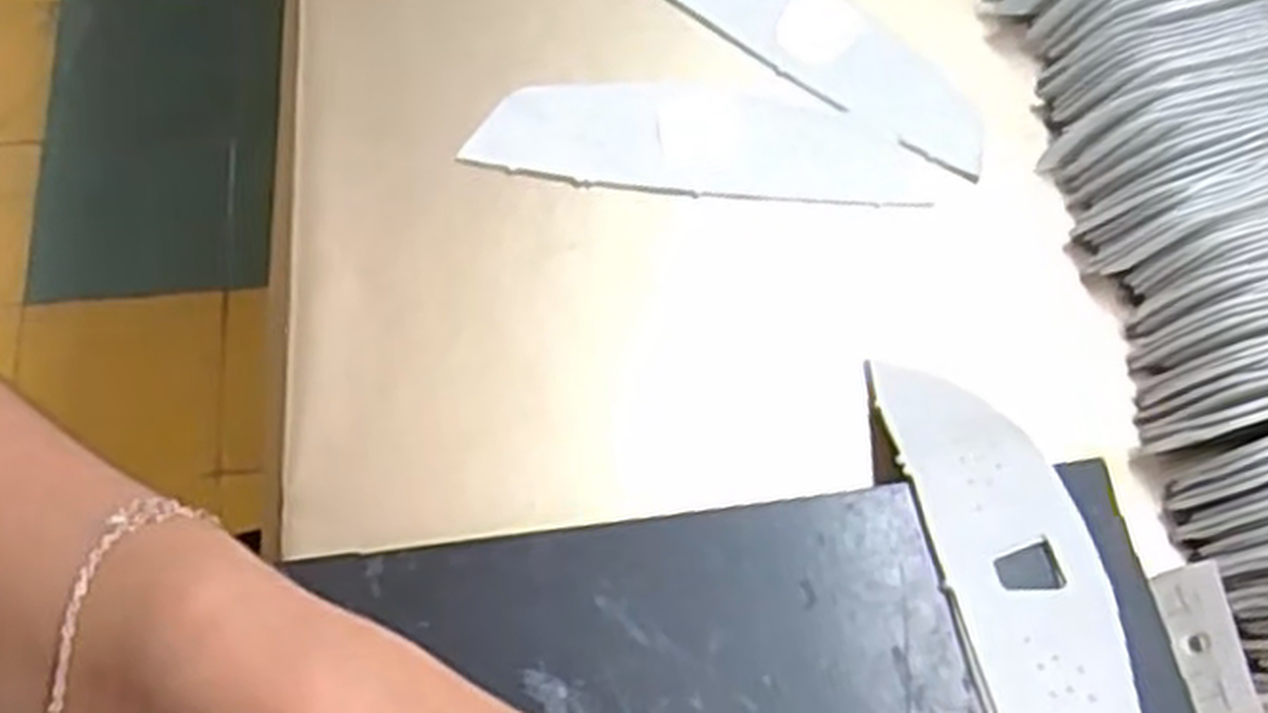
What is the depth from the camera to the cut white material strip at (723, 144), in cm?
51.6
